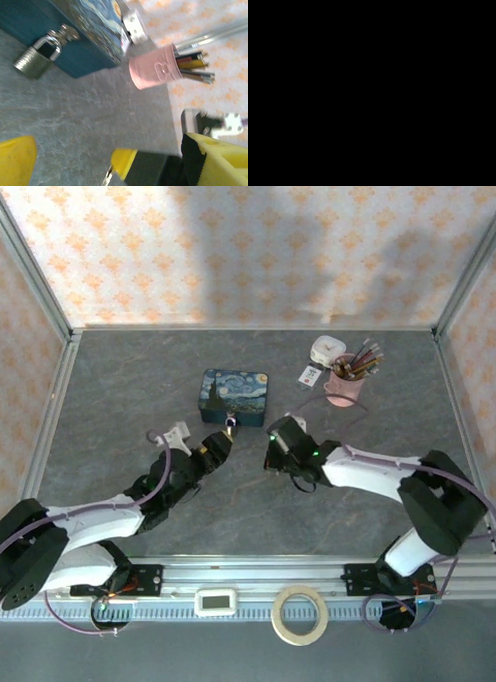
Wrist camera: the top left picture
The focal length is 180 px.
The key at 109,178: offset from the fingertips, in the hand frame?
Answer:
Left 0.1 cm, then down 18.3 cm, then forward 10.6 cm.
